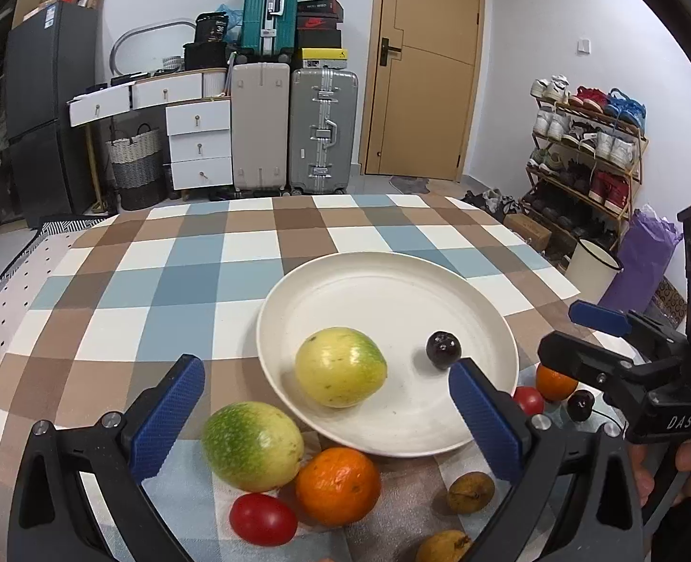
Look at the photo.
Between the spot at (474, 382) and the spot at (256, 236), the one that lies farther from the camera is the spot at (256, 236).
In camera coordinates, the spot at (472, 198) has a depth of 163 cm.
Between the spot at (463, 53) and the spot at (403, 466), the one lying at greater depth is the spot at (463, 53).
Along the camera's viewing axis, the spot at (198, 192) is 148 cm out.
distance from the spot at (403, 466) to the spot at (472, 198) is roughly 177 cm
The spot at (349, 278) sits 27 cm from the camera.
